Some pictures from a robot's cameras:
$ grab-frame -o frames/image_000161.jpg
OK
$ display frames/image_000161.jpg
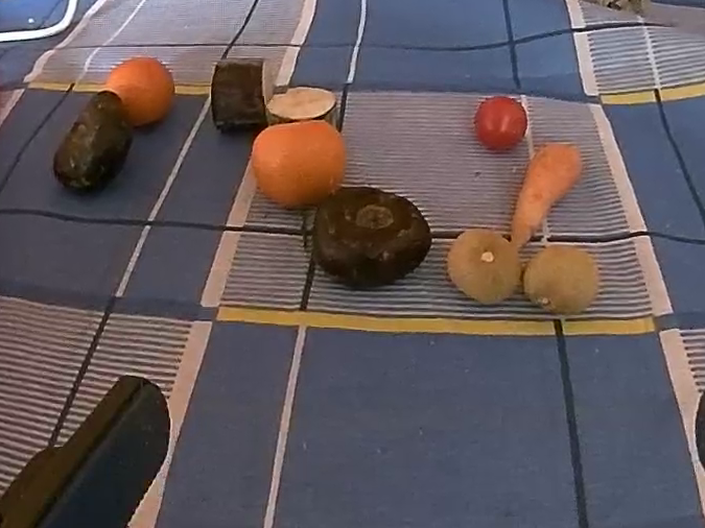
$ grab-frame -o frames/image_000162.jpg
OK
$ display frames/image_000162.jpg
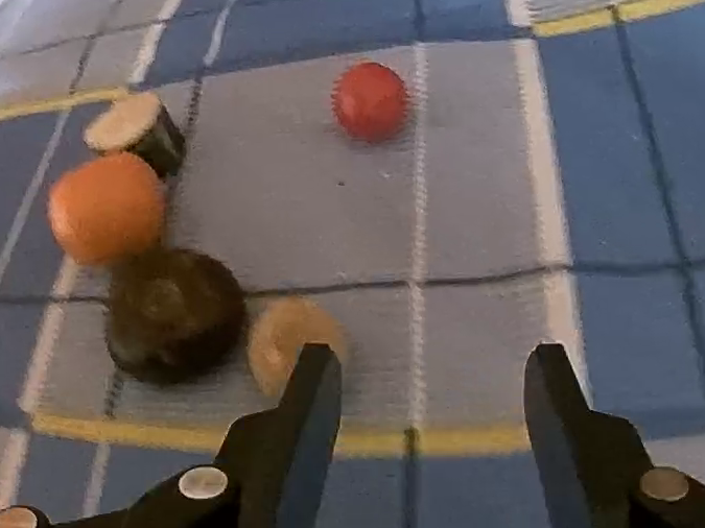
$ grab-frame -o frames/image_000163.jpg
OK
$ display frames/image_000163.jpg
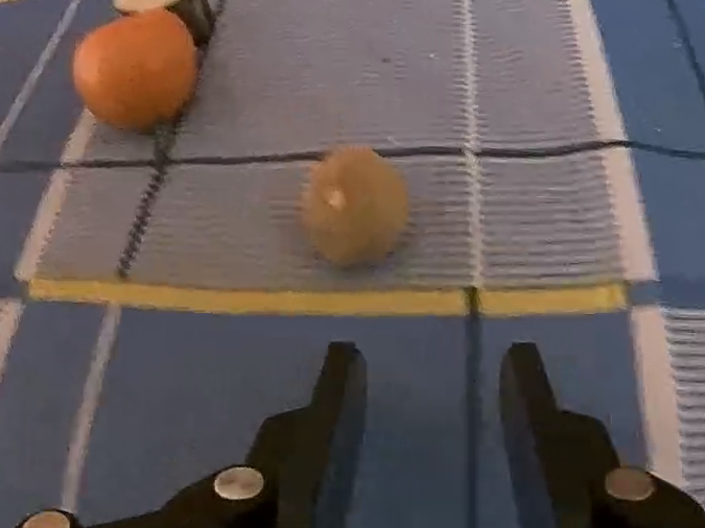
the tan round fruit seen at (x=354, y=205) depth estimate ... 0.148 meters
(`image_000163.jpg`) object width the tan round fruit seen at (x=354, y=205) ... 0.026 meters
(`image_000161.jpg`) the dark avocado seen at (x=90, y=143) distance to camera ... 0.264 meters
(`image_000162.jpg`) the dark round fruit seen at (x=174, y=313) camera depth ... 0.167 meters
